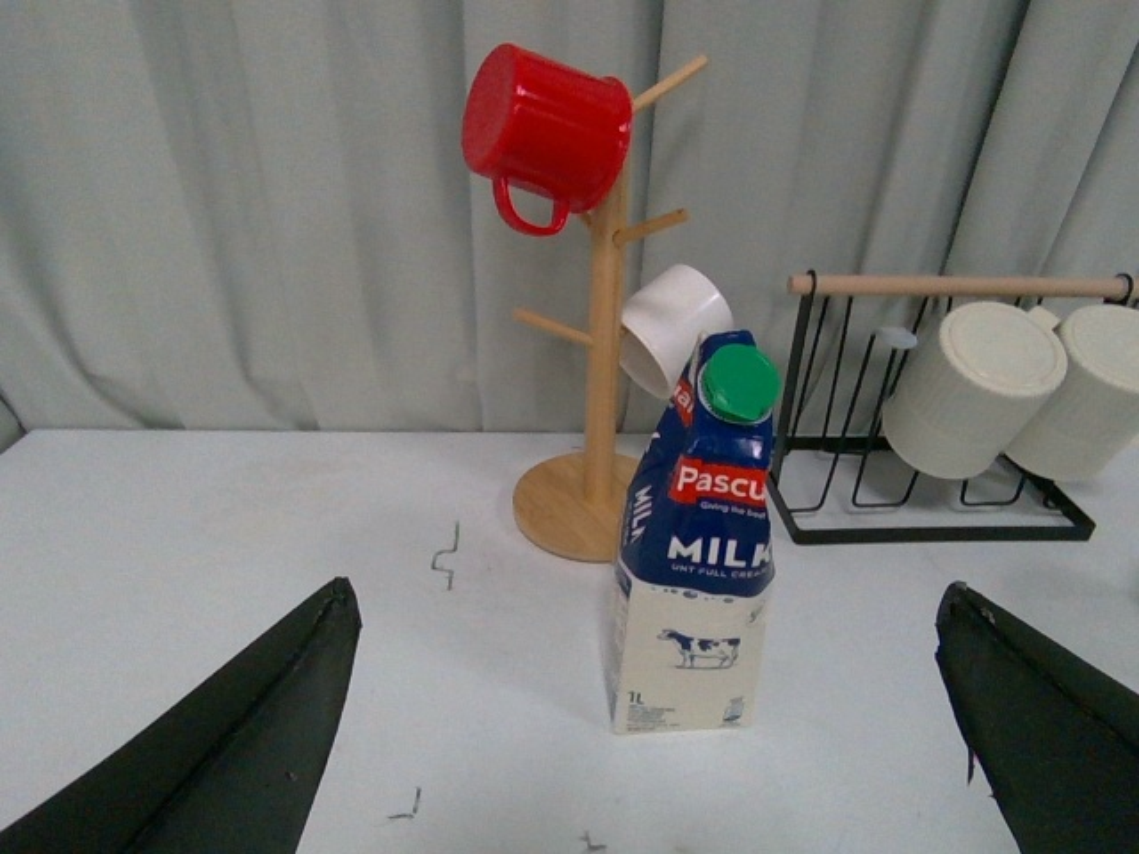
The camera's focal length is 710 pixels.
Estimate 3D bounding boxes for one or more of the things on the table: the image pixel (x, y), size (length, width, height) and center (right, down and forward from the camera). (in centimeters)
- blue milk carton: [693, 573]; [7.4, 5.8, 21.2]; [5.1, 6.8, 32.7] cm

